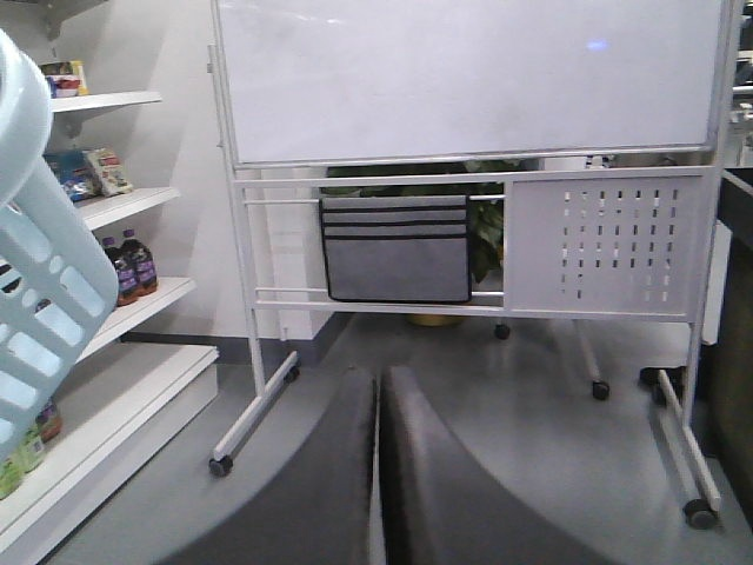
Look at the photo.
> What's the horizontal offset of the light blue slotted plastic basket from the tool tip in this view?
Maybe 0.13 meters to the left.
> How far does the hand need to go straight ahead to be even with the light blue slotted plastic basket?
Looks like 0.12 meters.
